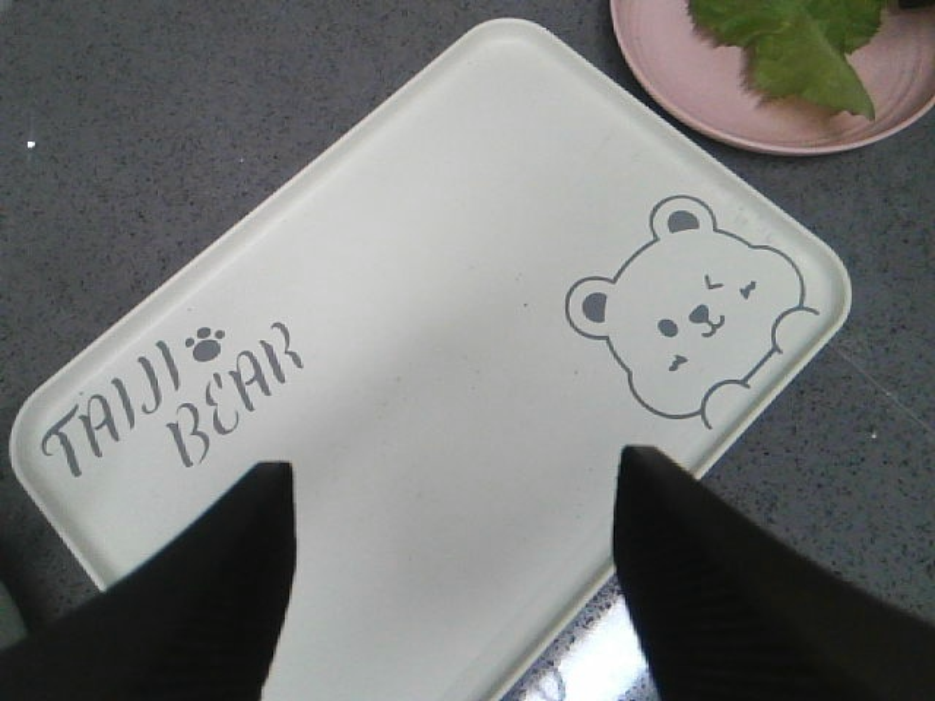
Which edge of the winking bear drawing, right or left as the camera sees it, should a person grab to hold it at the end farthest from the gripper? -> right
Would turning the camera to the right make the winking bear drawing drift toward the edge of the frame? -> no
